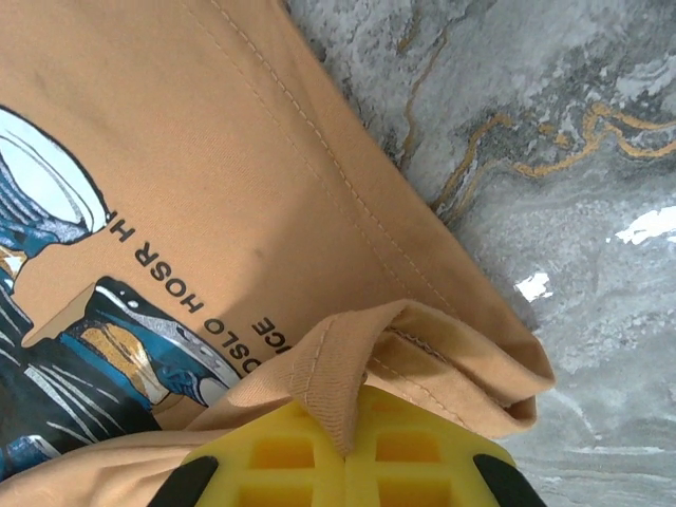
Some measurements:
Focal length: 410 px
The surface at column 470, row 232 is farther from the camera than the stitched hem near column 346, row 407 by 3.3 cm.
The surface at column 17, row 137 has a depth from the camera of 12.4 cm.
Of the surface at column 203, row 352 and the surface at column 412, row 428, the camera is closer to the surface at column 412, row 428.
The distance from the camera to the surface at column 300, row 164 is 10.5 cm.
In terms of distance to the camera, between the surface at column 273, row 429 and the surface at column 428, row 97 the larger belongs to the surface at column 428, row 97.
